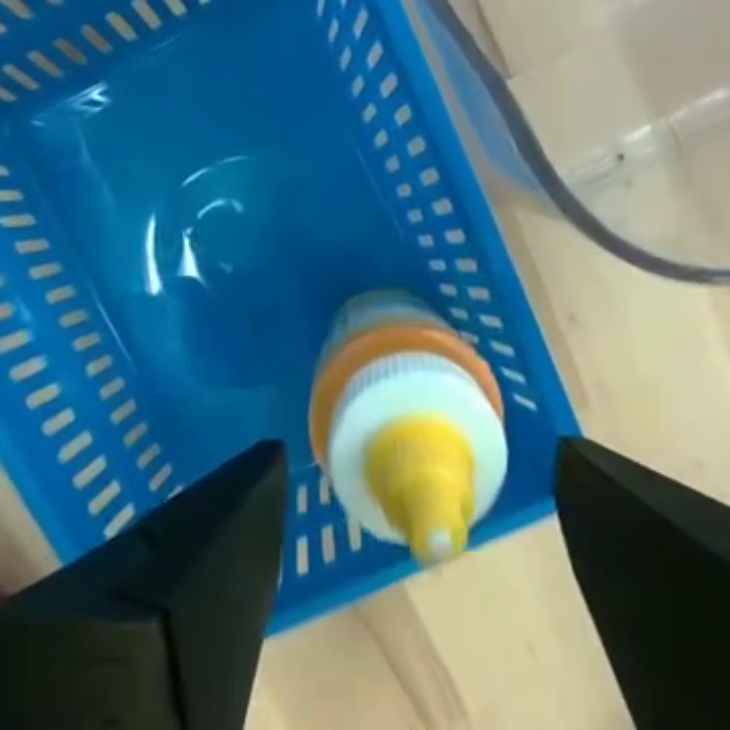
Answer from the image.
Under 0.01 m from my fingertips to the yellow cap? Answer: no
